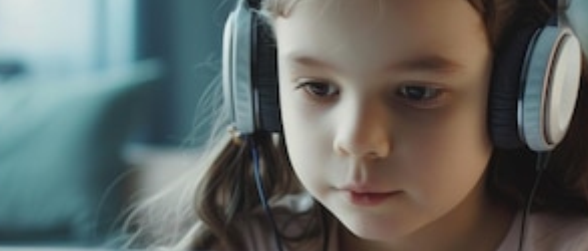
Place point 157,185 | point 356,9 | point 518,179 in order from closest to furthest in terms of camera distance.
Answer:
point 356,9 → point 518,179 → point 157,185

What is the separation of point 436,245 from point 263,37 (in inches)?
7.5

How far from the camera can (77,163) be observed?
2605 mm

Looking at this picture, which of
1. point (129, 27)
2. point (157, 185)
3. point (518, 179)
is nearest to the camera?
point (518, 179)

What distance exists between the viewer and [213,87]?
1041mm

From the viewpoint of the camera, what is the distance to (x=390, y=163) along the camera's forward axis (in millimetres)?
802

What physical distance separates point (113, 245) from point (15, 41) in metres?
2.82

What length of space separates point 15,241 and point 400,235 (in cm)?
181

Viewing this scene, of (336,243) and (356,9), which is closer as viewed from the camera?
(356,9)

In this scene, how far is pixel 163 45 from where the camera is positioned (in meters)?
3.88

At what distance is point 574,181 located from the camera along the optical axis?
91cm

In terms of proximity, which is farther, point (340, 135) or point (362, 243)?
point (362, 243)

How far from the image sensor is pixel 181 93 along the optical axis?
154 inches

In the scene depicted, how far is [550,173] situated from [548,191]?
0.04ft

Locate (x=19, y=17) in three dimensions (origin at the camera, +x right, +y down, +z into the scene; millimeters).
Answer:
(-779, -307, 3948)

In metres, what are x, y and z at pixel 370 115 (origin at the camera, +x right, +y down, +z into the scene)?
(0.04, -0.01, 0.79)

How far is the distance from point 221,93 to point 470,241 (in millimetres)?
202

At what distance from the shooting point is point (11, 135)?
266cm

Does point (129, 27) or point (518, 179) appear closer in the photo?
point (518, 179)

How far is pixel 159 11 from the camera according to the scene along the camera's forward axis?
3879 mm

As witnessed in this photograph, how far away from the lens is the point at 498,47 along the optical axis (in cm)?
84

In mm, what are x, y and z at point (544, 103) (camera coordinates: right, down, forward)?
(145, -13, 800)

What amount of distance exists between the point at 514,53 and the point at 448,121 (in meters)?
0.06
